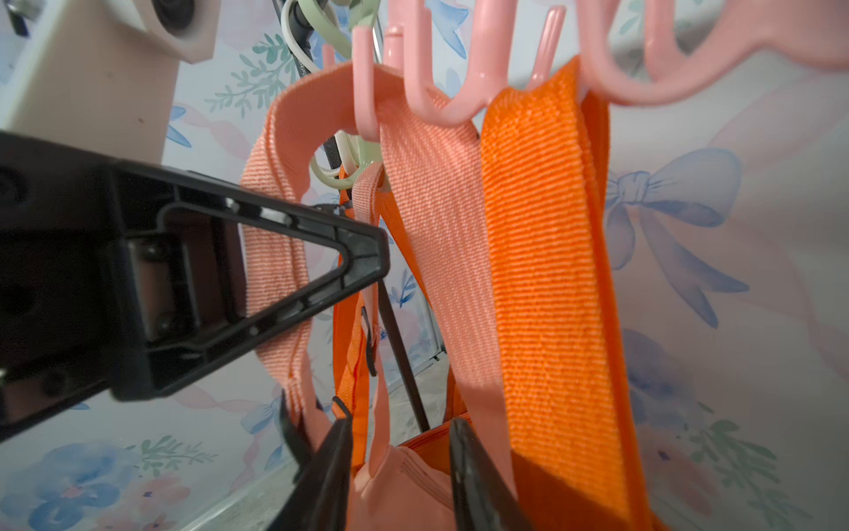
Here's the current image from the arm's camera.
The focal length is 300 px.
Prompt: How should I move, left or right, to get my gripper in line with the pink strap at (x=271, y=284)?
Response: In this image, the pink strap at (x=271, y=284) sits on the gripper's left.

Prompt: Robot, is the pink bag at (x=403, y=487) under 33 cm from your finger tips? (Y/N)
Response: Y

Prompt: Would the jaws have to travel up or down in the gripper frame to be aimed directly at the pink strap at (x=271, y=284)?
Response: For pointing at the pink strap at (x=271, y=284), the required vertical shift in the gripper's frame is up.

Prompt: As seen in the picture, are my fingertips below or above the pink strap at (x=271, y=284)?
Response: In the picture, the fingertips are below the pink strap at (x=271, y=284).

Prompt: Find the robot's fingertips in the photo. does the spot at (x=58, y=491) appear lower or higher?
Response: In the photo, the spot at (x=58, y=491) appears lower than the robot's fingertips.

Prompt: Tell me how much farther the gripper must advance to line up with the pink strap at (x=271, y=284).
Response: To be level with the pink strap at (x=271, y=284), the gripper must still advance 1.0 in.

